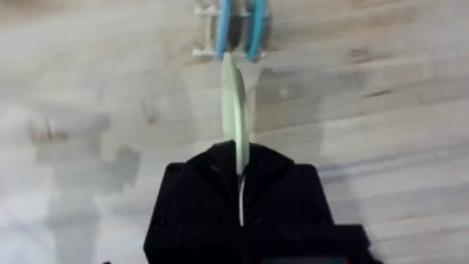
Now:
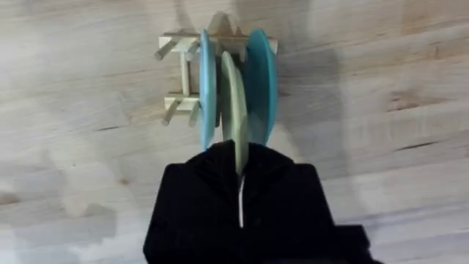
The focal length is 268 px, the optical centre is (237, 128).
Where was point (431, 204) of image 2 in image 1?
[403, 152]
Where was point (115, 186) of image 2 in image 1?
[144, 124]
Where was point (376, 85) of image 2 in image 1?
[338, 44]
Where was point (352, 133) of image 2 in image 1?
[327, 81]
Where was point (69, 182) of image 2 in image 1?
[110, 119]
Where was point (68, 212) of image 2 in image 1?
[101, 149]
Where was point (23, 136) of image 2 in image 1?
[88, 78]
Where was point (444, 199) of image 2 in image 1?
[413, 146]
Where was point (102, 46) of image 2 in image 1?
[157, 14]
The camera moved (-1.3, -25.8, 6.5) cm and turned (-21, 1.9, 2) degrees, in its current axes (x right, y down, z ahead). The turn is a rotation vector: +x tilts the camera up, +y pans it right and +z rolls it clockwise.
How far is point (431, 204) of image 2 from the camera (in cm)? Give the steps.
In image 1: (403, 152)
Lens distortion: small
With the camera's turn undone = (403, 152) rotated by (21, -1.9, -2) degrees = (396, 46)
Shift in y = 46 - 204 = -158 px
Pixels from centre = 46 - 128 = -82 px
Depth = (focal length * move down - pixels from centre * move ahead) / shift = (268 * (-25.8) - (-82) * 6.5) / (-158) = (-6914.4 - (-533)) / (-158) = -6381.4 / (-158) = 40.4 cm
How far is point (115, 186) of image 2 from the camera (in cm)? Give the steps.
In image 1: (144, 124)
Lens distortion: small
With the camera's turn undone = (144, 124) rotated by (21, -1.9, -2) degrees = (124, 24)
Shift in y = 24 - 186 = -162 px
Pixels from centre = 24 - 128 = -104 px
Depth = (focal length * move down - pixels from centre * move ahead) / shift = (268 * (-25.8) - (-104) * 6.5) / (-162) = (-6914.4 - (-676)) / (-162) = -6238.4 / (-162) = 38.5 cm
